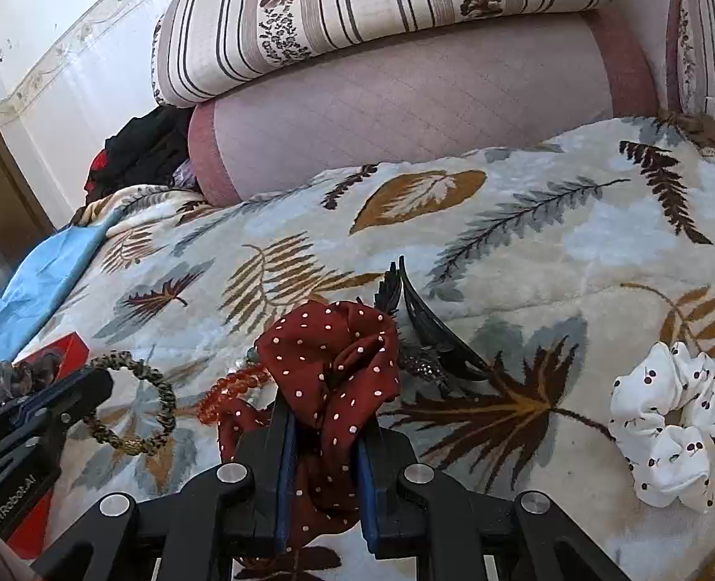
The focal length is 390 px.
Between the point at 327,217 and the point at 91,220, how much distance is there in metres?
0.670

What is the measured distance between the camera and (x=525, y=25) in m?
0.405

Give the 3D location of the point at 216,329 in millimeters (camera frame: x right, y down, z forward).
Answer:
(-125, 35, 326)

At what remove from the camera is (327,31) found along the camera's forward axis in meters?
0.426

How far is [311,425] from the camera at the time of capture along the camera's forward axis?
0.097 metres

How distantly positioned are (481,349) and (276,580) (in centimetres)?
18.0

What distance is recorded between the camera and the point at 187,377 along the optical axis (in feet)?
0.943

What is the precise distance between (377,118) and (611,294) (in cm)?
41.1

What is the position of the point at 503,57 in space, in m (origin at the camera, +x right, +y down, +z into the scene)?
(0.209, -0.321, 0.432)

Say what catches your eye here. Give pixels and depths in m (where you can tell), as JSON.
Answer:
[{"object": "hair tie", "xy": [144, 405]}, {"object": "orange bead bracelet", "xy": [232, 390]}, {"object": "white cherry-print scrunchie", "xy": [681, 430]}, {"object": "dark red polka-dot scrunchie", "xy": [331, 361], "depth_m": 0.114}]

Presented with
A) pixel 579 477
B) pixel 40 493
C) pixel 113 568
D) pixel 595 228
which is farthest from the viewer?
pixel 595 228

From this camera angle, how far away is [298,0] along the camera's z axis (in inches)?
16.98

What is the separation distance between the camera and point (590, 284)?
0.235 metres

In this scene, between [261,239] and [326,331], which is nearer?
[326,331]

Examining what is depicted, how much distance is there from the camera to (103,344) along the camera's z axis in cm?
36.0

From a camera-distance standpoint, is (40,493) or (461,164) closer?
(40,493)

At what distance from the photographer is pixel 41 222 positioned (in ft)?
3.338

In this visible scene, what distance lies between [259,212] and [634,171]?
47.9 centimetres
